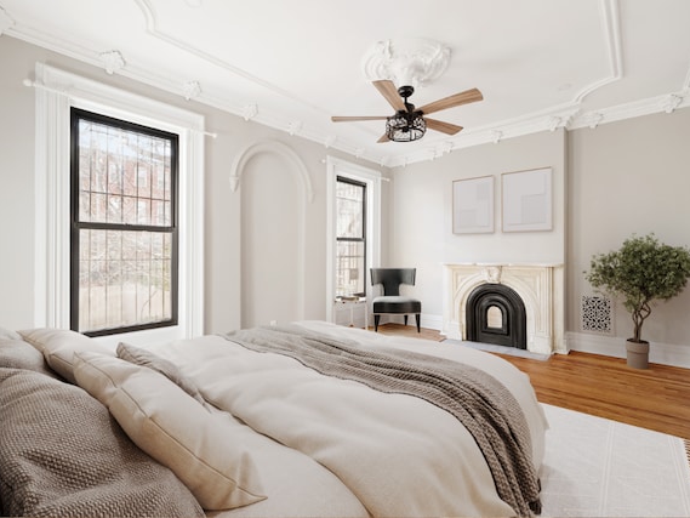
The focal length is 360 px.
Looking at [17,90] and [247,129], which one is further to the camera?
[247,129]

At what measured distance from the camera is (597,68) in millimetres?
3289

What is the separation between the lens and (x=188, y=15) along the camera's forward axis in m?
2.55

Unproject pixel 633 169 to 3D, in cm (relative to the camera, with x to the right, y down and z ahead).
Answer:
(327, -102, 405)

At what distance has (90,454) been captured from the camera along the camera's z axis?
2.21 feet

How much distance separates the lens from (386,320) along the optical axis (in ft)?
19.9

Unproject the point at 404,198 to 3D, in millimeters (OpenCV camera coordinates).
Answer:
(988, -1009, 5943)

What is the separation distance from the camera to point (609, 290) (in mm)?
3857

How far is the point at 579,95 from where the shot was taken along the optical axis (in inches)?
150

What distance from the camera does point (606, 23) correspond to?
8.61 ft

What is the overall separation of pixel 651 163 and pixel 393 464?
471 centimetres

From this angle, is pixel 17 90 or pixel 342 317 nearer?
pixel 17 90

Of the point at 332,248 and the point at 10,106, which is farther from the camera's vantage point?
the point at 332,248

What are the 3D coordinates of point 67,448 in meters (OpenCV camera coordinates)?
(-0.51, 0.35, 0.66)

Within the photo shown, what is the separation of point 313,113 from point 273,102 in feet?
1.68

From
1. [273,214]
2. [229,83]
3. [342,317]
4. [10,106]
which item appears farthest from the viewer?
[342,317]

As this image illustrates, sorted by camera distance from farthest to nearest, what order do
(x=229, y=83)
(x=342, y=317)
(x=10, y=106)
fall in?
1. (x=342, y=317)
2. (x=229, y=83)
3. (x=10, y=106)

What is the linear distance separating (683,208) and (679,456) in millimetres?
2914

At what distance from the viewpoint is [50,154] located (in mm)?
2718

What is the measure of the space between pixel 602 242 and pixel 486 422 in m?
3.99

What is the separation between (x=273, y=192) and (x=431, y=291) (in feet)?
9.57

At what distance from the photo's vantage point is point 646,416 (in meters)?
2.58

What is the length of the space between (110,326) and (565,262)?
16.4ft
